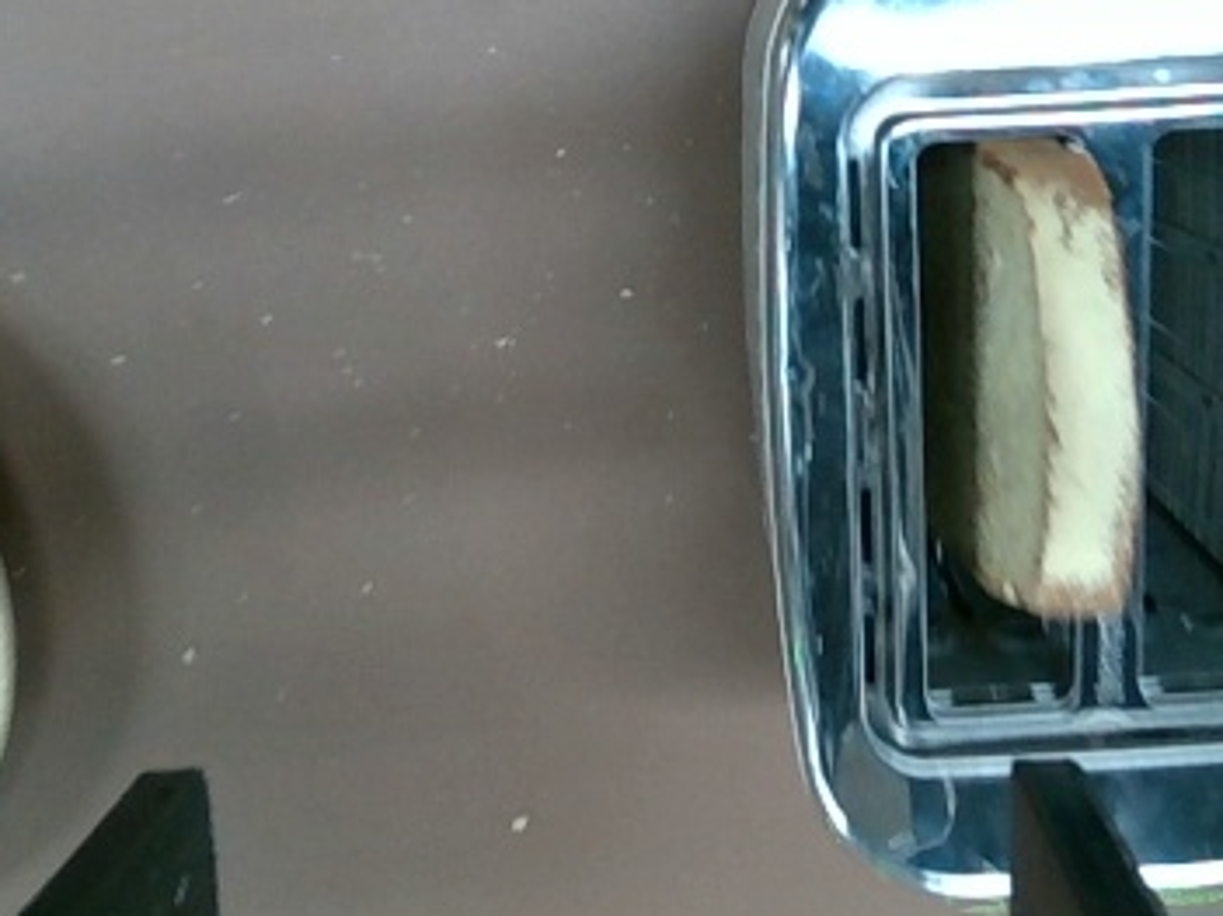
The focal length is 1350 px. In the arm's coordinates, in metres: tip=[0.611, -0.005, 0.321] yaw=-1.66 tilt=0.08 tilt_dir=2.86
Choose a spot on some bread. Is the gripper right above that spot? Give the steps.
Bread: at (1022, 266)
Going straight down, the gripper lands at: (676, 286)
Gap right in the image ≈ 0.078 m
Gap up in the image ≈ 0.040 m
Image right, in the arm's axes = (cos(yaw), sin(yaw)) = (cos(-1.66), sin(-1.66)) = (-0.089, -0.996)
Image up, in the arm's axes = (-sin(yaw), cos(yaw)) = (0.996, -0.089)
Move = gap right × image right + gap up × image up = 0.078 × (-0.089, -0.996) + 0.040 × (0.996, -0.089) = (0.033, -0.081) m
Target = tip + move = (0.611, -0.005) + (0.033, -0.081) = (0.644, -0.086) m
Length of the move = √(0.033² + (-0.081)²) = 0.087 m
Lined up (within 0.02 m)? 0.087 ≥ 0.02, so no
